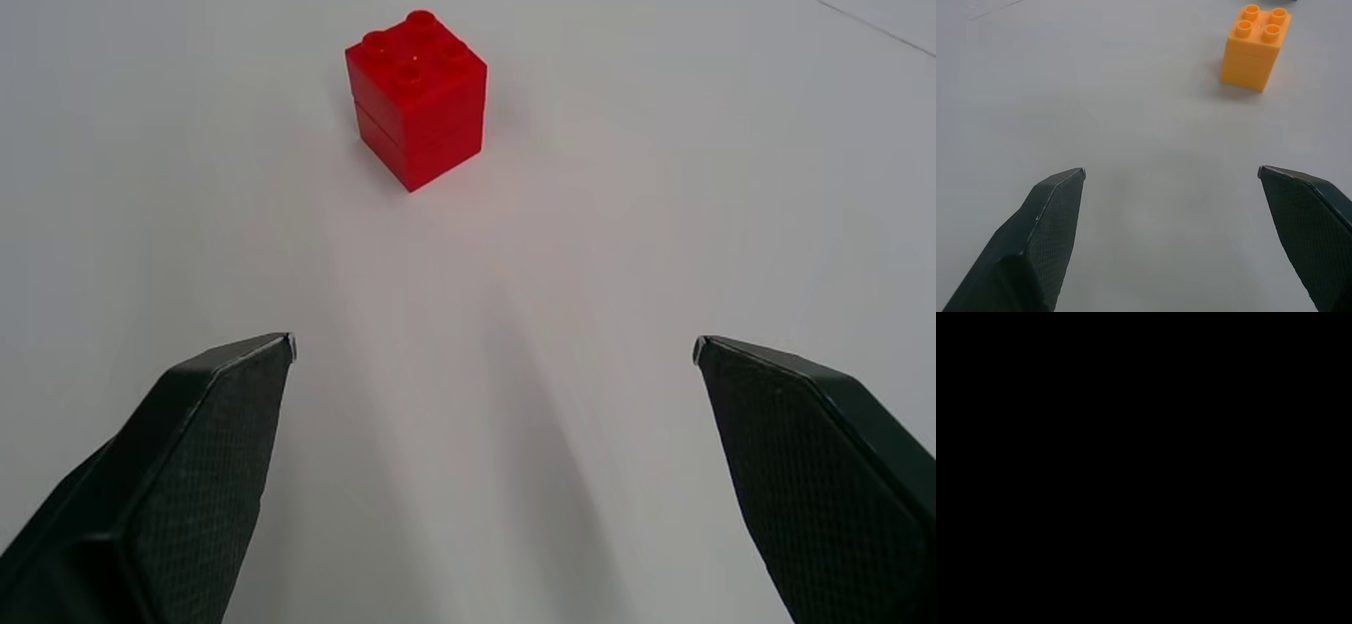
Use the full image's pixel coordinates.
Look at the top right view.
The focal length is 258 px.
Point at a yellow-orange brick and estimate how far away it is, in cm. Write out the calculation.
Position in the image: (1258, 44)
Opposite edges: (1228, 37), (1278, 54)
Apparent size = sqrt((1278 - 1228)^2 + (54 - 37)^2) = 53 px
Actual size: about 3.0 cm
Depth = focal length * actual size / apparent size = 258 * 3.0 / 53 = 14.6 cm
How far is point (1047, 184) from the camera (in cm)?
7.3
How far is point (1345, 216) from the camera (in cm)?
6.1
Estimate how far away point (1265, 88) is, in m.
0.17
